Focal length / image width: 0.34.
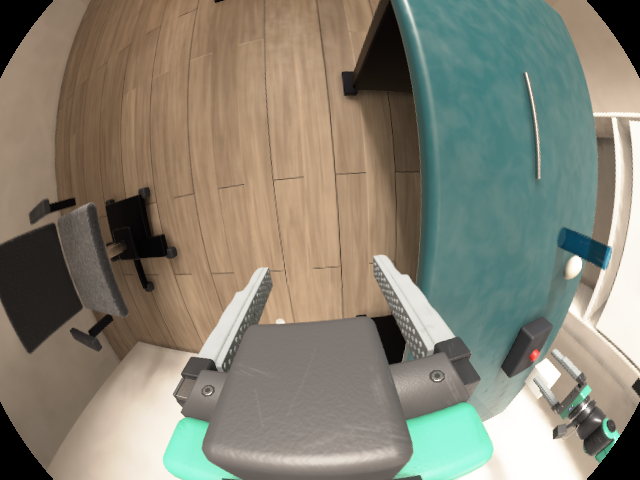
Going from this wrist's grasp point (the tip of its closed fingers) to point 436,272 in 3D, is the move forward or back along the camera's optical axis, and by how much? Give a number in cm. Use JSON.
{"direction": "forward", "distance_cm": 9.0}

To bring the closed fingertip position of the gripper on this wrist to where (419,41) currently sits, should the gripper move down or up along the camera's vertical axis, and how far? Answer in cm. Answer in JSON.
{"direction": "up", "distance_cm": 27.2}

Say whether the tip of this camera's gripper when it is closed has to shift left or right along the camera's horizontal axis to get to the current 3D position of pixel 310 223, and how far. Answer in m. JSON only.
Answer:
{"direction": "left", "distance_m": 0.045}

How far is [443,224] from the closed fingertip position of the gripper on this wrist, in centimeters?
17.3

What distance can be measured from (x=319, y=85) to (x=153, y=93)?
3.109 ft

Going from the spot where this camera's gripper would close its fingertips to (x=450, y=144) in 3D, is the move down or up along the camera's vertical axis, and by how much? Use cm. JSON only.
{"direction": "up", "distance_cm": 13.9}

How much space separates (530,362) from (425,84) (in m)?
0.636

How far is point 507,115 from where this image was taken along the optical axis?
18.8cm

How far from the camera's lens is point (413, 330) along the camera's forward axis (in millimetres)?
83

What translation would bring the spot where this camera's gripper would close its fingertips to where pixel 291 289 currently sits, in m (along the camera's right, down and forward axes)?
(-0.150, 0.233, 0.931)

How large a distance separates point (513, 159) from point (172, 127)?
1307 mm

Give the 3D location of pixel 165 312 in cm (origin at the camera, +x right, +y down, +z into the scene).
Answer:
(-107.0, 50.2, 117.2)

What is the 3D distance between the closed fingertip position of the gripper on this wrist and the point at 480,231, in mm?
234

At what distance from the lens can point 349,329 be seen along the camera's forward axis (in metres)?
0.044

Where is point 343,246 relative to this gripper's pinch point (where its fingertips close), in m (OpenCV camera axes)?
(0.111, 0.006, 0.861)

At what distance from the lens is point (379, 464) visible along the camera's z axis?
1.6 centimetres

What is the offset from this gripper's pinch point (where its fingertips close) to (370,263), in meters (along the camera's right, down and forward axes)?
(0.251, 0.093, 0.889)

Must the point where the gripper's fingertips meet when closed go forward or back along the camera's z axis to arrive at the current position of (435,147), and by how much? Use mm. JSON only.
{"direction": "forward", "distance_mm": 45}

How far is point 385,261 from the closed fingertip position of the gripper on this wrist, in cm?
5.0

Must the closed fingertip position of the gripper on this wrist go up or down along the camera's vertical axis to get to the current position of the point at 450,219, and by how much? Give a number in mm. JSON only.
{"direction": "up", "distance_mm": 50}
